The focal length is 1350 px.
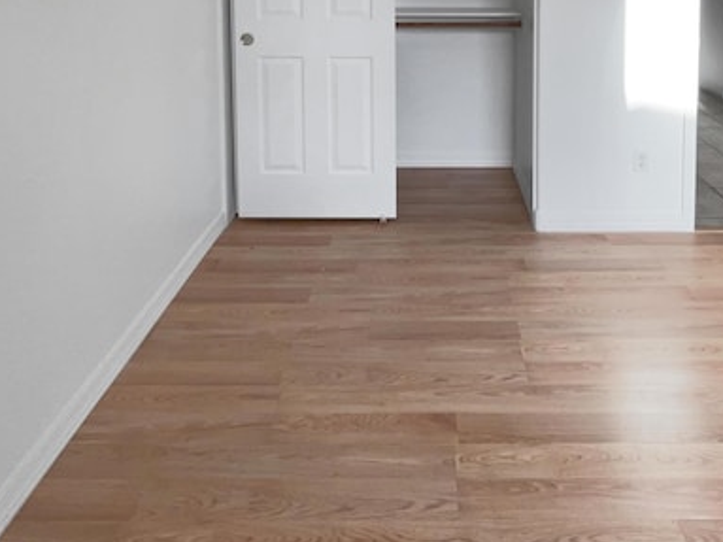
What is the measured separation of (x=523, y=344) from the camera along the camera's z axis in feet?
14.4

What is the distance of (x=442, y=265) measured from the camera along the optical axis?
555 centimetres

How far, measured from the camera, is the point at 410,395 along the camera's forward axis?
3909mm

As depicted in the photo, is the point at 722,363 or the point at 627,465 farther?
the point at 722,363

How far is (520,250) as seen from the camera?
5790 mm

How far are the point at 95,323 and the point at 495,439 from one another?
119cm

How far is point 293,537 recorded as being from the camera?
117 inches

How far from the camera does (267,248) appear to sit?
19.4ft

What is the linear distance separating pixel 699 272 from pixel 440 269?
103 cm

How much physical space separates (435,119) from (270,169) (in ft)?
6.07

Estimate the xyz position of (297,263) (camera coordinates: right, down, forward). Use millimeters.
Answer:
(-265, -32, 5618)

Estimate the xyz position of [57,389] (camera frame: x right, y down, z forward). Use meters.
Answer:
(-0.77, 0.30, 3.49)

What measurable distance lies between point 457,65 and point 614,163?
2041 millimetres

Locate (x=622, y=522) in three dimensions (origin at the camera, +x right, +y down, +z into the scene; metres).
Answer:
(0.58, 0.56, 3.01)

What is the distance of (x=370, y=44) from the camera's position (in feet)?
20.5

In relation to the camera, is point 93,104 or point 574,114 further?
point 574,114

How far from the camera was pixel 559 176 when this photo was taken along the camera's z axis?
6.14m

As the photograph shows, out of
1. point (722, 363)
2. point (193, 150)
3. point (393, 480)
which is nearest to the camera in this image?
point (393, 480)

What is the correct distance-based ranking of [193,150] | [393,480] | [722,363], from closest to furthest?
1. [393,480]
2. [722,363]
3. [193,150]

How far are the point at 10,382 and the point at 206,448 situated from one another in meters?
0.61

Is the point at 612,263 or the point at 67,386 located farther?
the point at 612,263

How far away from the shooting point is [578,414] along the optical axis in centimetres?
371

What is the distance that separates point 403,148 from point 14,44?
16.7 feet
